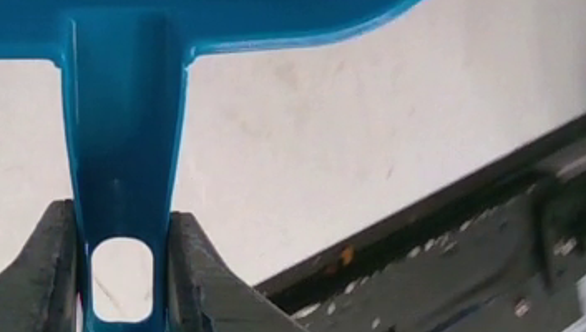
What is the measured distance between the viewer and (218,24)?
0.119 m

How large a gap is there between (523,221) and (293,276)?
196mm

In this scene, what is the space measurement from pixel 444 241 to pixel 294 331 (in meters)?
0.412

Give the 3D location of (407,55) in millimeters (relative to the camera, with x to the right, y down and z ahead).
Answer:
(65, -66, 448)

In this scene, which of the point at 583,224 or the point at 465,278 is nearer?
the point at 465,278

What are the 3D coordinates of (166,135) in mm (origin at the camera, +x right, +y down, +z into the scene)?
(-22, -5, 124)

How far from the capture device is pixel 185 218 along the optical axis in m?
0.132

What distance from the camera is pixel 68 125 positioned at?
0.118 meters

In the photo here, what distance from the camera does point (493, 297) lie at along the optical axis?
52.1 centimetres

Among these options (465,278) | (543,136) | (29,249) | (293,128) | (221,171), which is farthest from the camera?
(543,136)

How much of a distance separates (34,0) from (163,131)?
3.2cm

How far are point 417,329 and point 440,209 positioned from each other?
0.254ft

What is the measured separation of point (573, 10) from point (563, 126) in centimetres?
8.1

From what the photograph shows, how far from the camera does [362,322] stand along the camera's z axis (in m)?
0.450

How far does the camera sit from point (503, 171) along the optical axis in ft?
1.707

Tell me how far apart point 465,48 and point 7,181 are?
30.2cm

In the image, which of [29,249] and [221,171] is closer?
[29,249]

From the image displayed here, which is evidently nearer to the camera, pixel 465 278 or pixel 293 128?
pixel 293 128

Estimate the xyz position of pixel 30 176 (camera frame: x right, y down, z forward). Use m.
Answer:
(-0.119, 0.005, 0.309)

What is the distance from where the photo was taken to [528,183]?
0.534 metres

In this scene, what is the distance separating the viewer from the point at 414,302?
476mm

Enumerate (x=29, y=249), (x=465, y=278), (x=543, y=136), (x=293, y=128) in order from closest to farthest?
1. (x=29, y=249)
2. (x=293, y=128)
3. (x=465, y=278)
4. (x=543, y=136)

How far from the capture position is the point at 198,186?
366 millimetres
